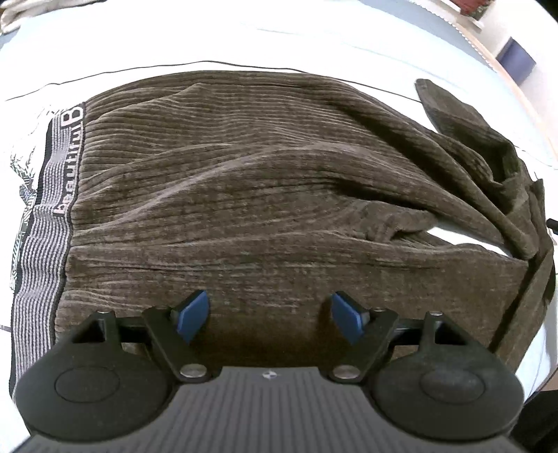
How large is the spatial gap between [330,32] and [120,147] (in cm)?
42.9

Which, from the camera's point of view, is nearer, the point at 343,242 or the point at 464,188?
the point at 343,242

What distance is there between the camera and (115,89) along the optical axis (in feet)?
0.673

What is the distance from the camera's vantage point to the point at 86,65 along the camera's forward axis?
25.3 centimetres

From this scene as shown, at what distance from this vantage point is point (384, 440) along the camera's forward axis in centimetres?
3.6

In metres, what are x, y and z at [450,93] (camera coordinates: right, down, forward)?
(0.328, -0.254, 0.336)

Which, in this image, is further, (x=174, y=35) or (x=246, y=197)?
(x=174, y=35)

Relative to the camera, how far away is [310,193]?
18.7 centimetres

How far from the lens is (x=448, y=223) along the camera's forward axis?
22.6cm

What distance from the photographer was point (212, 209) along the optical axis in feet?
0.565

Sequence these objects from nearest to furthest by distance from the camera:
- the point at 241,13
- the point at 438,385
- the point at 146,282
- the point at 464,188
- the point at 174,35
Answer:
the point at 438,385 < the point at 146,282 < the point at 464,188 < the point at 174,35 < the point at 241,13

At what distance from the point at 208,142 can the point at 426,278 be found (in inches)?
8.80

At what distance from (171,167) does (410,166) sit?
0.807 feet

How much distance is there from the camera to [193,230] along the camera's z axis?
168mm

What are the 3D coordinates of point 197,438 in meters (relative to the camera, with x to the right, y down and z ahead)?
(-0.014, 0.040, 0.038)

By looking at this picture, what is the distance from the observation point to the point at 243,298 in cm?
16.3

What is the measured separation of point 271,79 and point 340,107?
0.274 feet

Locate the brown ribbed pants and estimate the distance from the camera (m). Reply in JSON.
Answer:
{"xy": [265, 195], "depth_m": 0.178}
